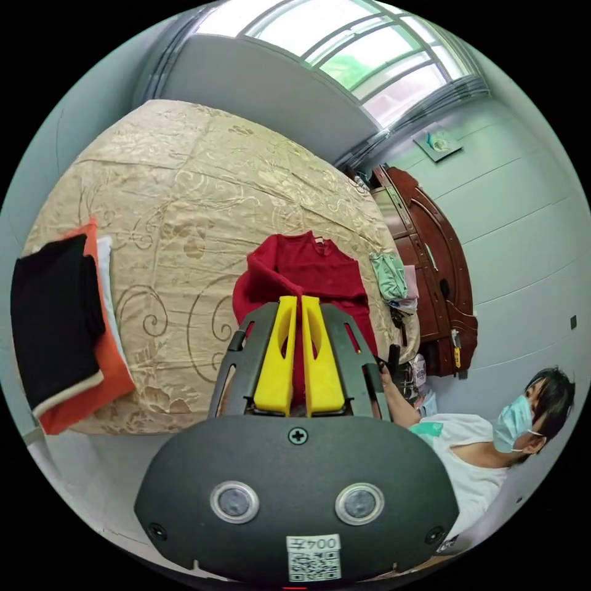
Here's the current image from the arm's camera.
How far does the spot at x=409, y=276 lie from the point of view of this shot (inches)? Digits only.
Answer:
40.1
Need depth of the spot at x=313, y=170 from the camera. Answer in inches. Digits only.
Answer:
40.0
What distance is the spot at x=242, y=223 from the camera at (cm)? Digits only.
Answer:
52.4
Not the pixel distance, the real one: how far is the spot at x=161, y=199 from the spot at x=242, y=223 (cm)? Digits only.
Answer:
27.5
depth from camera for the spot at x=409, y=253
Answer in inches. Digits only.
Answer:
52.7
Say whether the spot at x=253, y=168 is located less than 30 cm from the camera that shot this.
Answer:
No
